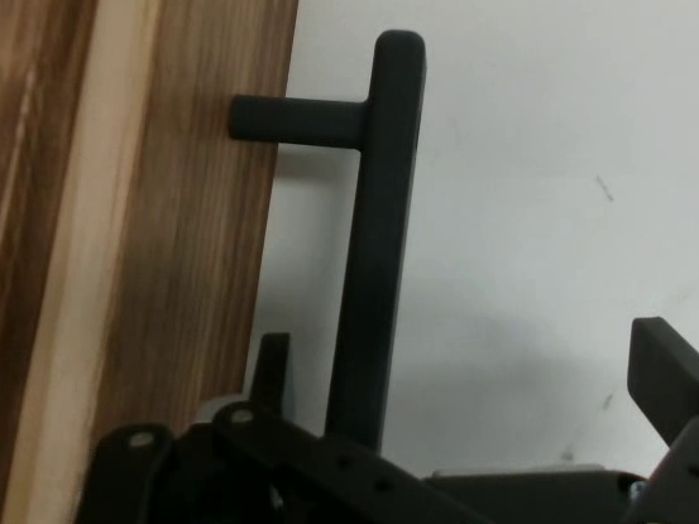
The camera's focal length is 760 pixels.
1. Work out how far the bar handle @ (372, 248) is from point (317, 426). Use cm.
I'd say 8.4 centimetres.
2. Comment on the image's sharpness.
Slightly soft.
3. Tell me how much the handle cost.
Can't tell from the photo.
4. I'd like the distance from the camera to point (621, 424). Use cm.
24.6 centimetres from the camera.
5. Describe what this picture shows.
A black bar handle sticks out from a wood-grain panel beside a pale, lightly marked surface, with dark gripper parts along the bottom and right edges.
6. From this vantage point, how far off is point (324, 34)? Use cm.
Looks like 28.5 centimetres.
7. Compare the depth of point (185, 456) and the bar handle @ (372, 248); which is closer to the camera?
I'd say point (185, 456).
